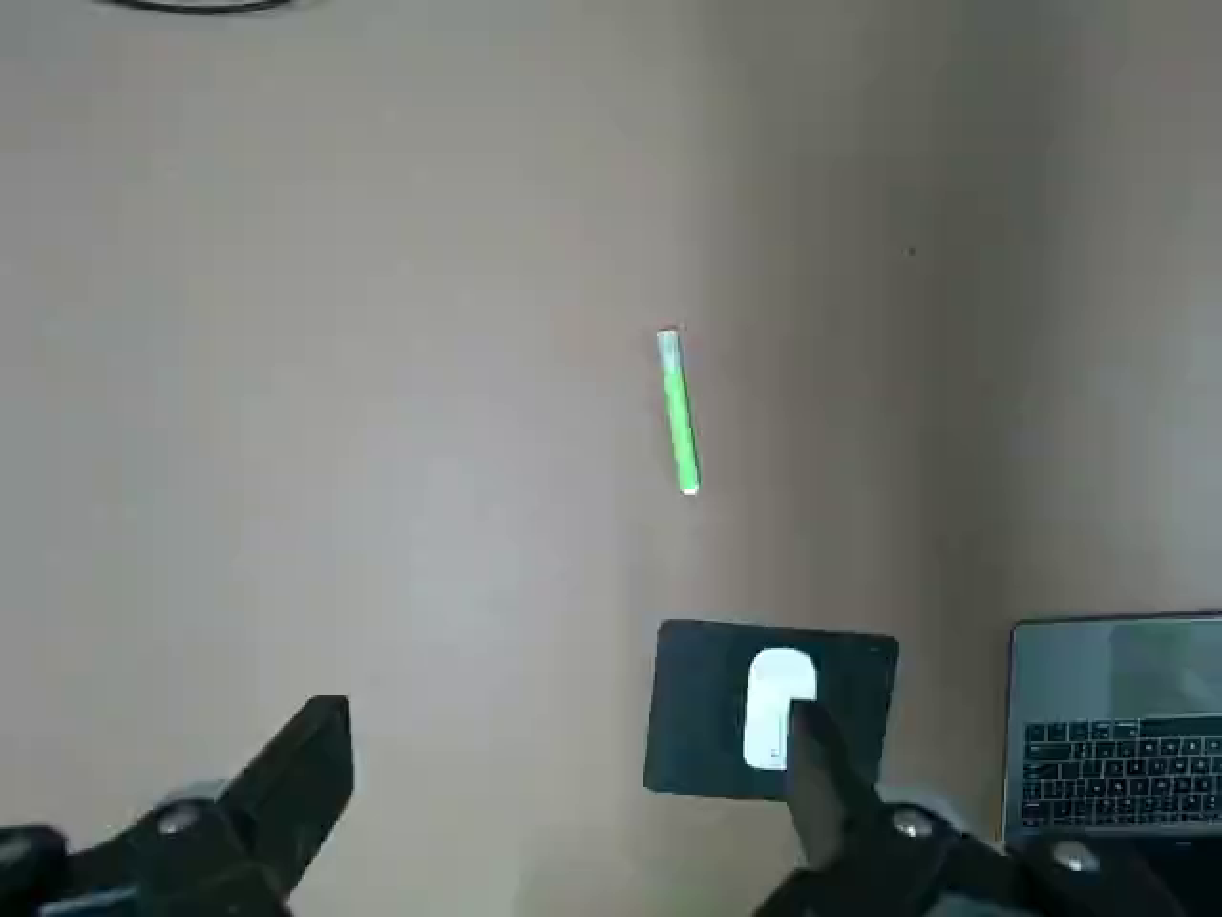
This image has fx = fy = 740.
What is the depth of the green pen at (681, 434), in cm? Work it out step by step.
Real span ≈ 13.4 cm
Edges: (666, 330), (691, 494)
Apparent span = √((691 - 666)² + (494 - 330)²) = 166 px
Distance from the camera = focal length · real span / apparent span = 740 · 13.4 / 166 = 59.7 cm
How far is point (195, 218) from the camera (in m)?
0.580
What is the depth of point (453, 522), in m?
0.620
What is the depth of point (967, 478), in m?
0.613
